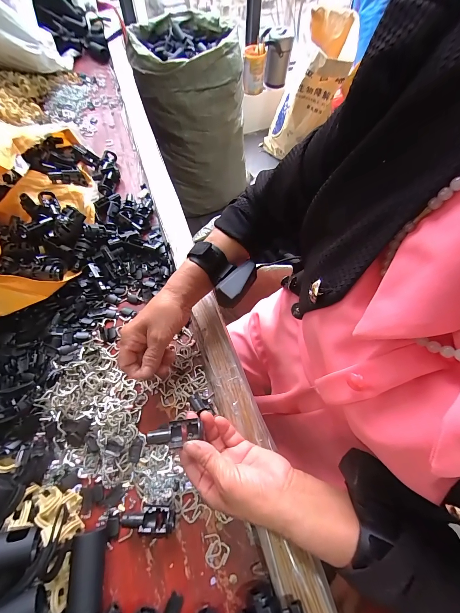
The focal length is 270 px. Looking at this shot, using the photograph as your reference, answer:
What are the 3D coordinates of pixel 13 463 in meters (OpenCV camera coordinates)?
(-0.248, 0.179, 0.308)

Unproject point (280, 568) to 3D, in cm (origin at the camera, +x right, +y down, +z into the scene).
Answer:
(5.0, 25.8, 26.5)

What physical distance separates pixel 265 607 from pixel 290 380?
21.1 cm

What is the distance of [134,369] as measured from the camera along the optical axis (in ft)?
1.024

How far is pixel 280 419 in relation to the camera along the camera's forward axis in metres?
0.388

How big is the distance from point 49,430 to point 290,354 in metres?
0.306

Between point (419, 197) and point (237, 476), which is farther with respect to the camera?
point (237, 476)

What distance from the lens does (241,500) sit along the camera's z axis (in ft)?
0.729

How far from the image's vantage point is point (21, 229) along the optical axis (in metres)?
0.410

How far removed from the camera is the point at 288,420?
0.372 m

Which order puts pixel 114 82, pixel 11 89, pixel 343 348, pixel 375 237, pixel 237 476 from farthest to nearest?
1. pixel 114 82
2. pixel 11 89
3. pixel 237 476
4. pixel 343 348
5. pixel 375 237

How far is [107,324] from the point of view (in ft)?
1.338

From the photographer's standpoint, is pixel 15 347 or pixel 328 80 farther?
pixel 328 80

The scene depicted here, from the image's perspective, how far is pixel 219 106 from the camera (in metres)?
0.912

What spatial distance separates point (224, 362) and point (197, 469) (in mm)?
134

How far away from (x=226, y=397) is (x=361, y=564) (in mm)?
190

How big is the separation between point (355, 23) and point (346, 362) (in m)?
1.604

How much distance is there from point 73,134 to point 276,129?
3.933 feet

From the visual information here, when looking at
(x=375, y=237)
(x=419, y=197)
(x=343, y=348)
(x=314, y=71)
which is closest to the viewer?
(x=419, y=197)

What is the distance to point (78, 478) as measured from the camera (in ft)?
1.024

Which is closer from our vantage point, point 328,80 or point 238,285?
point 238,285

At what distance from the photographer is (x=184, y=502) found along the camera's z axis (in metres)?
0.302

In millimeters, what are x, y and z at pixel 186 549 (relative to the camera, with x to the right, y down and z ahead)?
(-45, 256, 284)
